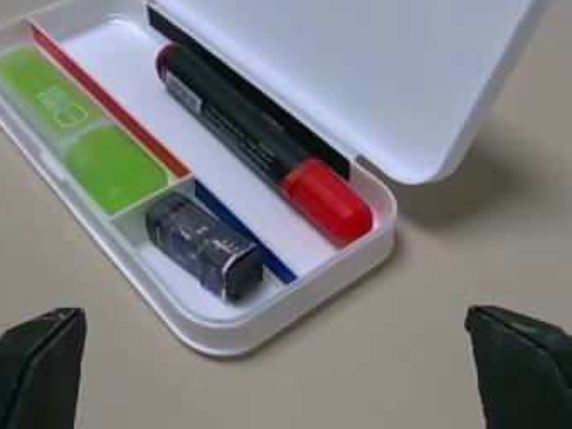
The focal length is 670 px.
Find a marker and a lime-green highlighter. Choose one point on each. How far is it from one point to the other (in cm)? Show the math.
Marker: at (308, 184), depth ≈ 22.8 cm
Lime-green highlighter: at (118, 172), depth ≈ 23.7 cm
Offset across the image ≈ 6.7 cm
Depth offset = 23.7 − 22.8 = 0.9 cm
Total distance = √(offset across the image² + depth offset²) = √(6.7² + 0.9²) = 6.8 cm
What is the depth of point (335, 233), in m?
0.222
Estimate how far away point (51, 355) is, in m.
0.100
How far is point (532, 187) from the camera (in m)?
0.244
